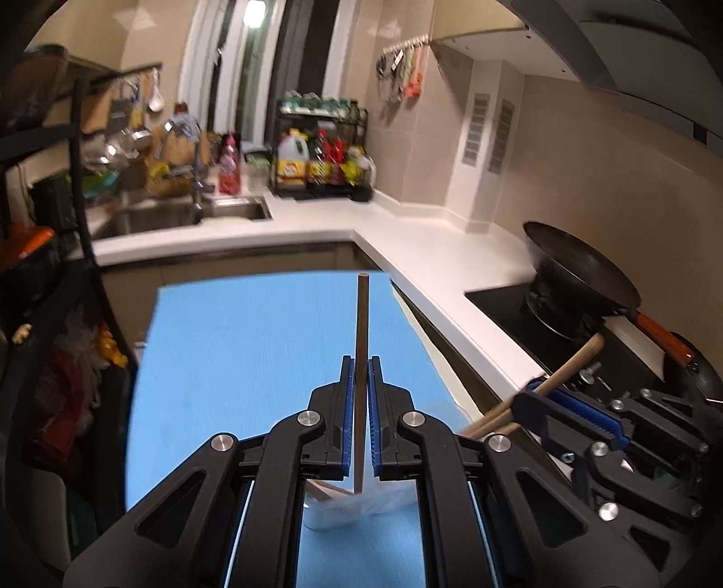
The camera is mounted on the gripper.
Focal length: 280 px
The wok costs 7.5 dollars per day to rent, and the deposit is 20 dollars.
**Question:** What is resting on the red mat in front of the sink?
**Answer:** The mat is blue, not red

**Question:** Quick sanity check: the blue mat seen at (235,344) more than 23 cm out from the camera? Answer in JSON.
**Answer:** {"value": true}

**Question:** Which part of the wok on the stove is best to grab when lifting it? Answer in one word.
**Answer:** Handle

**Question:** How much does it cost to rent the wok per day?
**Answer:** 7.5 dollars

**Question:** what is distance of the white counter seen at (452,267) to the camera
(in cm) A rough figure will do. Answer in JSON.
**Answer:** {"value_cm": 70}

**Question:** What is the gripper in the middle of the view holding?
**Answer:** A thin wooden stick

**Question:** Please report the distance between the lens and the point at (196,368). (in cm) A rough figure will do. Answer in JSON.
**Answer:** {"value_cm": 37}

